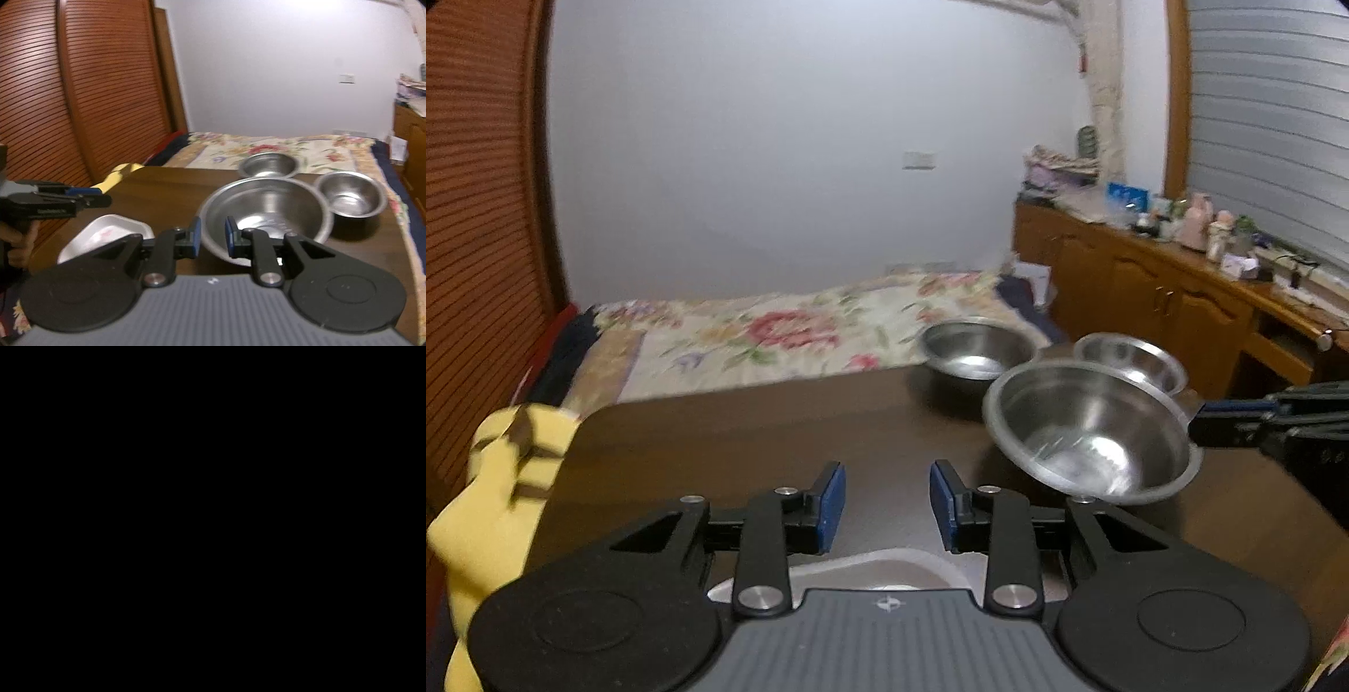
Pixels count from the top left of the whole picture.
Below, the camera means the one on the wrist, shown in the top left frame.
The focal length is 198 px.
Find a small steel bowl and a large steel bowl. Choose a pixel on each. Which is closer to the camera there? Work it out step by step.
Small steel bowl: pixel (269, 163), depth: about 42.0 cm
Large steel bowl: pixel (266, 215), depth: about 30.4 cm
Depths: 30.4 < 42.0
Closer: large steel bowl
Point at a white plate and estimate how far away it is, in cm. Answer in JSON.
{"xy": [106, 234], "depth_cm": 31.7}
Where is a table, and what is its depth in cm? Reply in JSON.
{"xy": [170, 186], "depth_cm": 46.9}
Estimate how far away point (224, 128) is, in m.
2.366
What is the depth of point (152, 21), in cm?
107.2
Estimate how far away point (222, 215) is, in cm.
29.4
